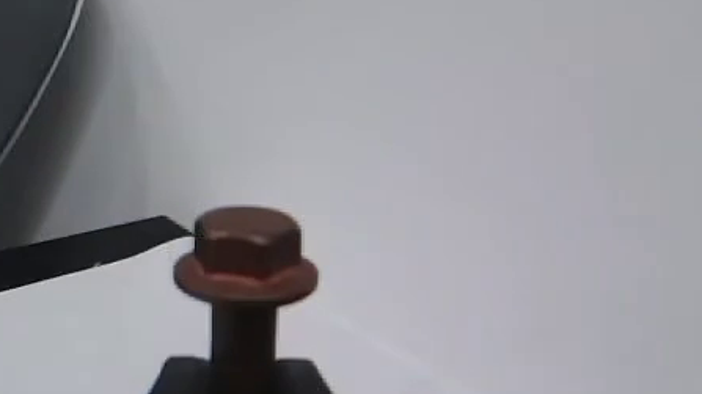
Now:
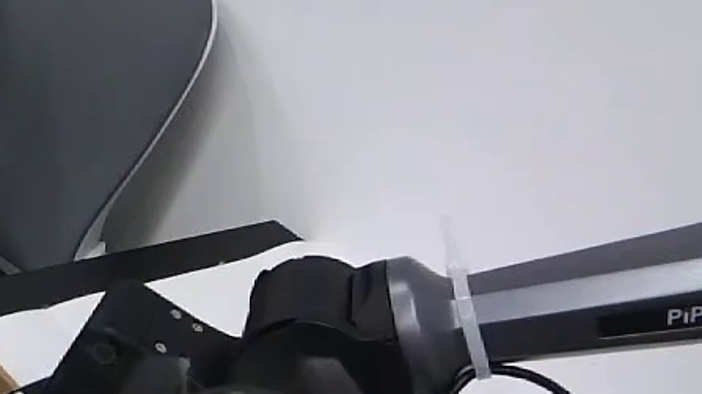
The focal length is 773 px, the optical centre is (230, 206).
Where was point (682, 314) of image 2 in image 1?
moved
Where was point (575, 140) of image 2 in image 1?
[491, 100]
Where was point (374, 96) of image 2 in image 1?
[268, 65]
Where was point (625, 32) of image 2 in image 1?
out of view
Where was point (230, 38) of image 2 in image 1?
[106, 8]
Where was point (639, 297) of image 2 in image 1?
moved
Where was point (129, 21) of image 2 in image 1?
out of view
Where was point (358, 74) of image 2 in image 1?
[249, 41]
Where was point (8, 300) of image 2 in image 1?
out of view
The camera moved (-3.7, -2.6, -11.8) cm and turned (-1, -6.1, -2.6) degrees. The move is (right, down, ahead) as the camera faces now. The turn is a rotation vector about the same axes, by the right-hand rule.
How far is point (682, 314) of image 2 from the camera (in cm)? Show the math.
Match in image 1: it moved, so can't triangulate
Depth by eye ≈ 30.8 cm
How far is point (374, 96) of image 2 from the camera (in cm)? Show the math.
Match in image 1: (268, 65)
Lens distortion: small
Corrected for the turn = (268, 65) rotated by (1, 6.1, 2.6) degrees = (358, 53)
Disparity in y = 53 - 96 = -43 px
Pixels from centre = 53 - 206 = -153 px
Depth = (focal length · move down - pixels from centre · move ahead) / disparity = (773 · (-2.6) - (-153) · (-11.8)) / (-43) = (-2009.8 - 1805.4) / (-43) = -3815.2 / (-43) = 88.7 cm
